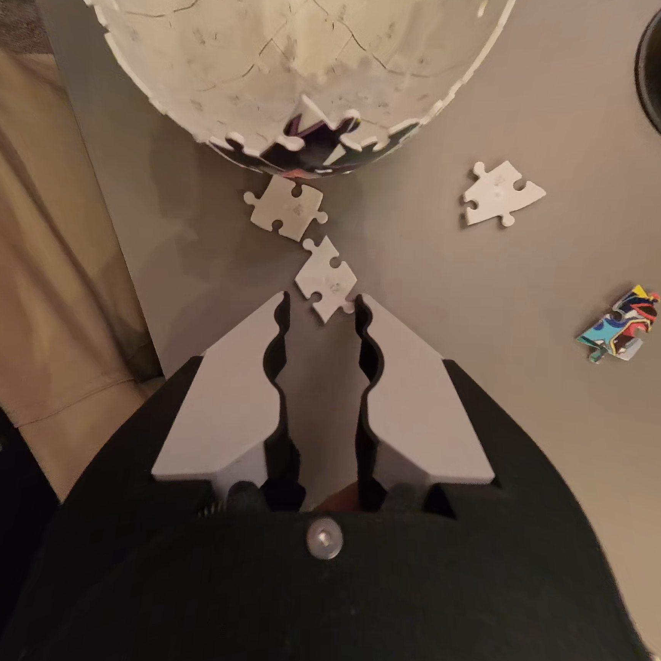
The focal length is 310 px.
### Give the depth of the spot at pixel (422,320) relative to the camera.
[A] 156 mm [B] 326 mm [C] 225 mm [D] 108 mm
[A] 156 mm

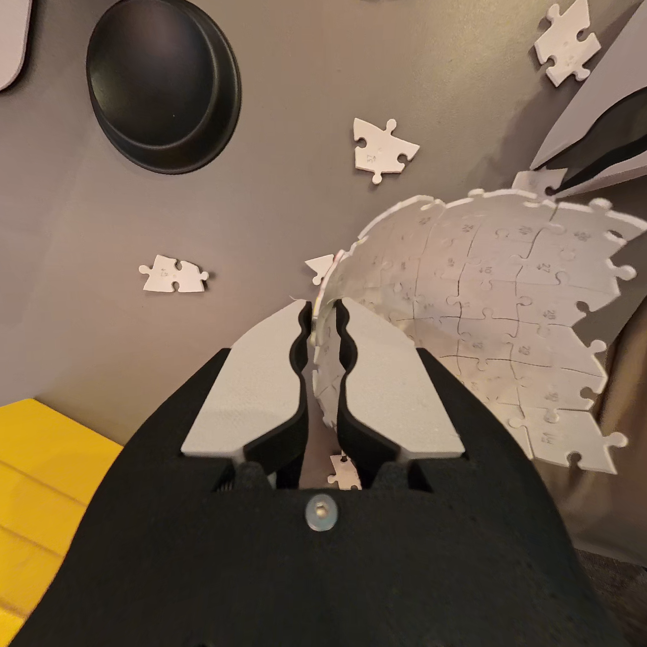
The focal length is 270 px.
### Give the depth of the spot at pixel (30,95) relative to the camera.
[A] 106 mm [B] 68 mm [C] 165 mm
[C] 165 mm

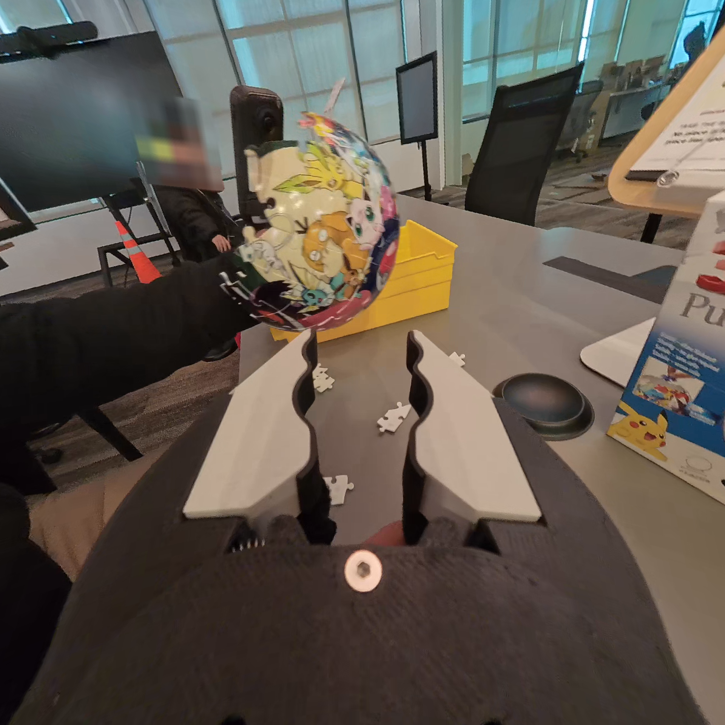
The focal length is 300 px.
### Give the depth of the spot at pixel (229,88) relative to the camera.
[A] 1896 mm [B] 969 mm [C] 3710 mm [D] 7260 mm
[C] 3710 mm

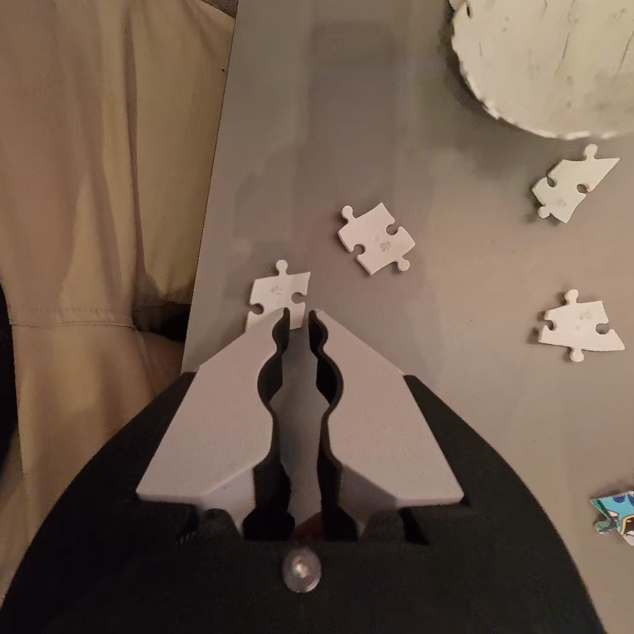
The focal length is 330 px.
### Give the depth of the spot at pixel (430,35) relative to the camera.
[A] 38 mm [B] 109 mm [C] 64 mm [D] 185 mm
[D] 185 mm

